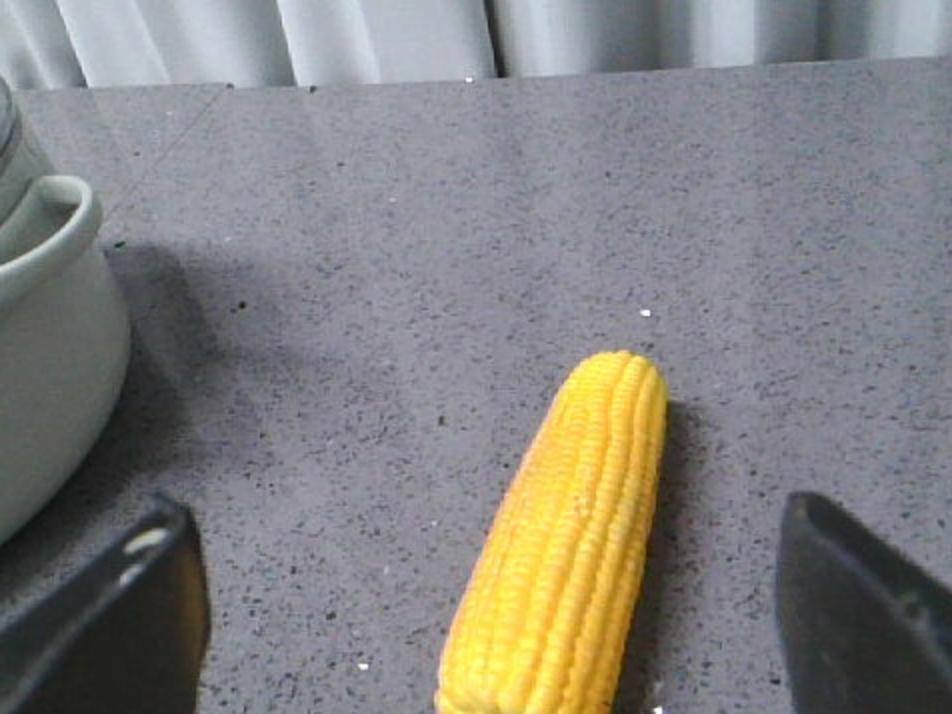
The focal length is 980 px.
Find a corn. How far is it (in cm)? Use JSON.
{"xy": [529, 671], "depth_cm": 26.5}
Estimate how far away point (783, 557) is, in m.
0.110
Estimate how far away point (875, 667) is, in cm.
8.9
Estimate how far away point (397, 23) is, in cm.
65.5
